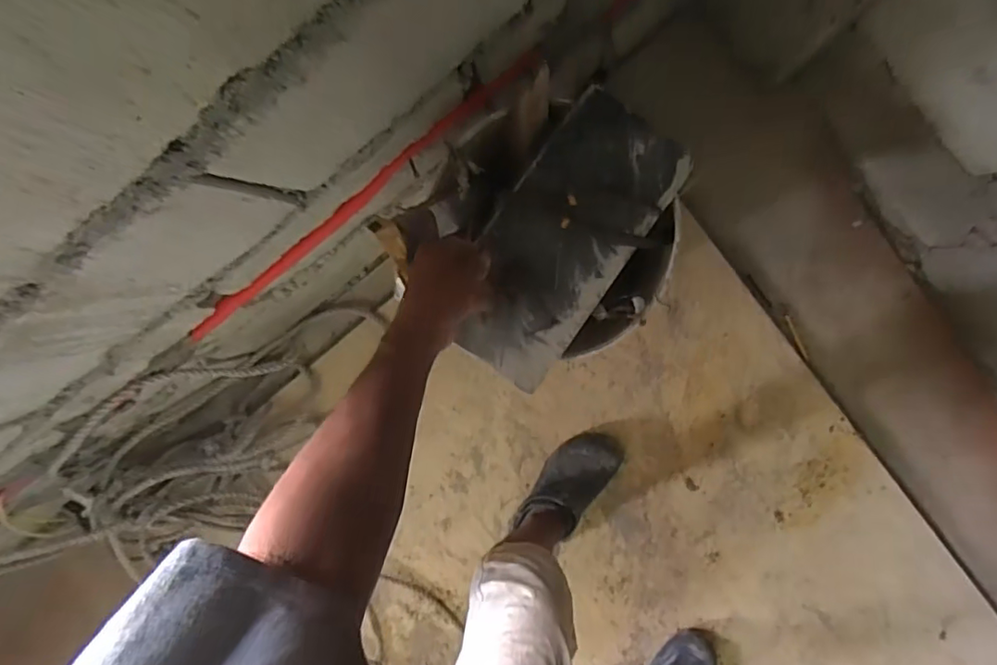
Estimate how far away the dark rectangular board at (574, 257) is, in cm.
65.1
